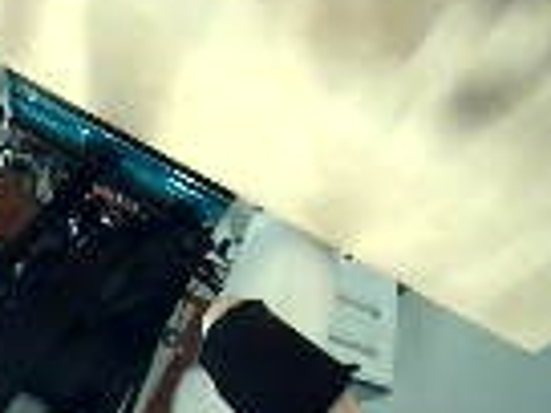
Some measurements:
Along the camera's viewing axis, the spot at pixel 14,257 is eight inches out.
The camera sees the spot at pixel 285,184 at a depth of nine inches.
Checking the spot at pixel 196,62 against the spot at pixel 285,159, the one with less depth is the spot at pixel 196,62.
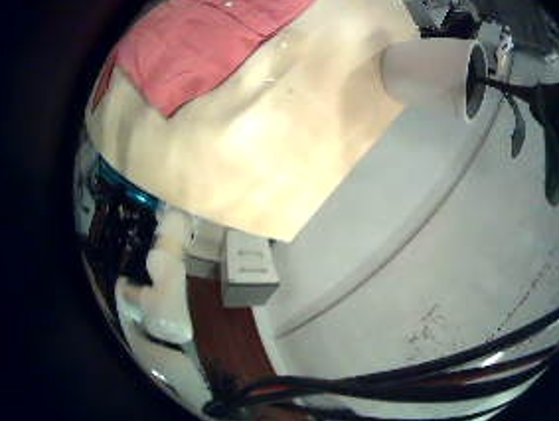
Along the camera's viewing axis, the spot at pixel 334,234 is thirty-six inches out.
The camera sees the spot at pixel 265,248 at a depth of fifty-five inches.
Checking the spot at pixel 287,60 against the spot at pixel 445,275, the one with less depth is the spot at pixel 287,60.
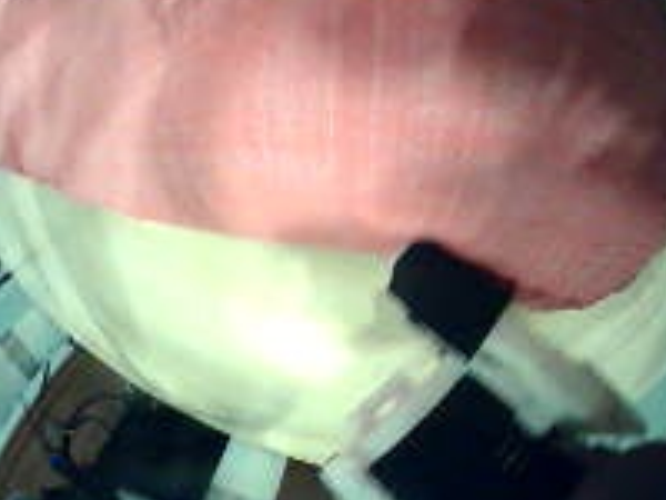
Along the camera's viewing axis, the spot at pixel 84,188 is three inches out.
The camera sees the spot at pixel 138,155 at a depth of three inches.
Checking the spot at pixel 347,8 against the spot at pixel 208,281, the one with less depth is the spot at pixel 347,8.
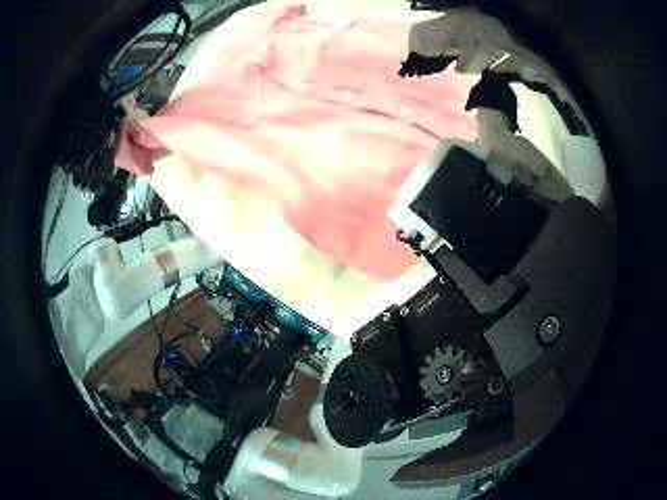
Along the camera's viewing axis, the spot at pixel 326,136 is seven inches out.
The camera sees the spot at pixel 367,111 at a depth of six inches.
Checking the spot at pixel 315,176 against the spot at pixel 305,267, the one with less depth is the spot at pixel 315,176.
